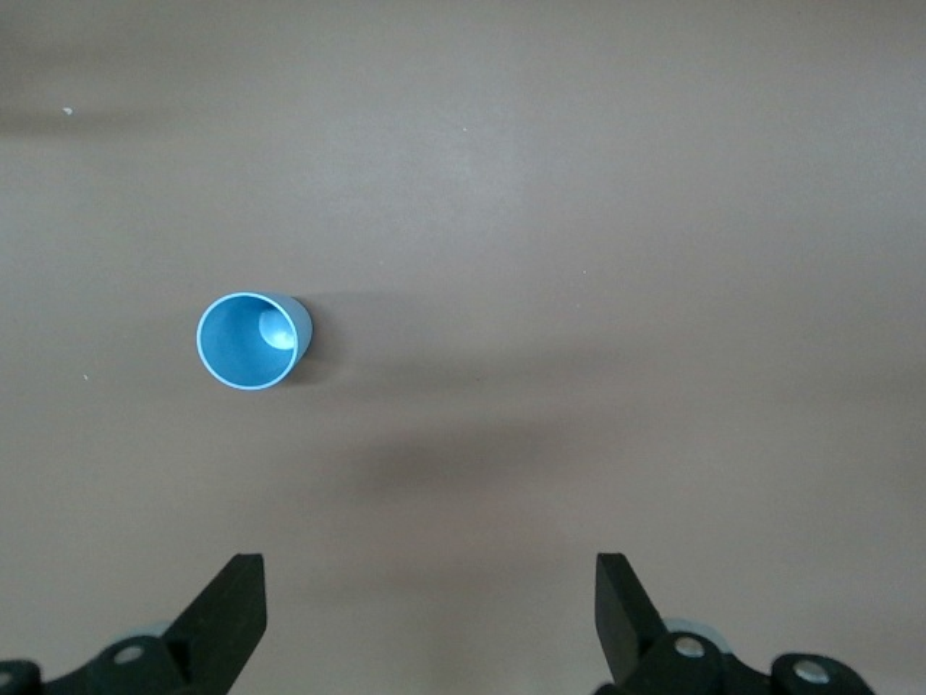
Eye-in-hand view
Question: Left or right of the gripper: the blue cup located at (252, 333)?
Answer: Left

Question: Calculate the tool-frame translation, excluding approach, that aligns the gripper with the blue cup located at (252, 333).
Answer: Left by 0.192 m, then up by 0.049 m

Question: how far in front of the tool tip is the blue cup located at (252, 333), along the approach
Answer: 0.365 m

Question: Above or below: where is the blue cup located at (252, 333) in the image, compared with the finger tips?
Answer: Above

